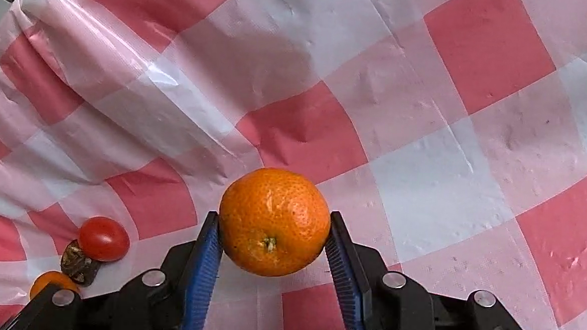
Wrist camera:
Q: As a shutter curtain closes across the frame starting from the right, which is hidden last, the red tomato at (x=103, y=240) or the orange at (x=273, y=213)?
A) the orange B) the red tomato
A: B)
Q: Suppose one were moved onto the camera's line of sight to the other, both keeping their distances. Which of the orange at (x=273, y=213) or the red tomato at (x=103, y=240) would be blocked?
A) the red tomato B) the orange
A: A)
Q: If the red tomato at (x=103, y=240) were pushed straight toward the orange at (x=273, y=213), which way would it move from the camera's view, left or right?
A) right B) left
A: A)
